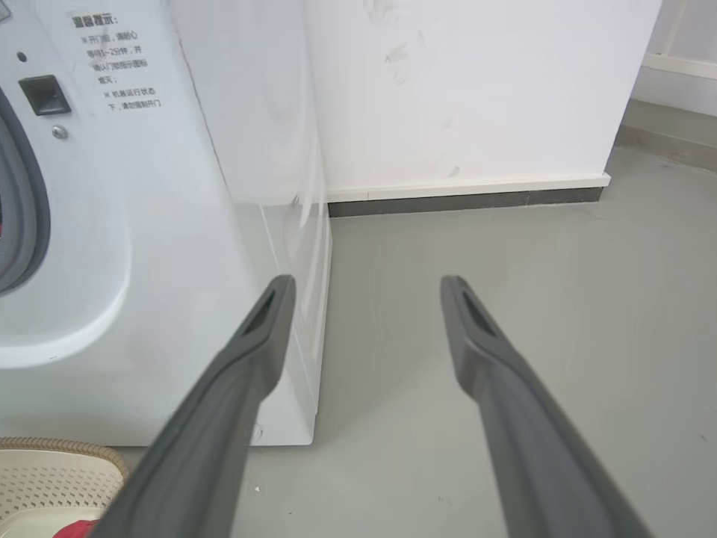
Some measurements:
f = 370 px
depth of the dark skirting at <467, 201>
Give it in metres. About 0.935 metres
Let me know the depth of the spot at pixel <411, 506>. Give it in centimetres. About 46.5 centimetres
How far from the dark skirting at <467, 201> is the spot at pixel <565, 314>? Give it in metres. About 0.381 metres
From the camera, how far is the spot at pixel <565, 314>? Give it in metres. About 0.673 metres
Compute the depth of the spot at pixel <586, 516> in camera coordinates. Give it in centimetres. About 5.4 centimetres
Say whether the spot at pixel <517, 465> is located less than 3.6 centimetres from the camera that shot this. No
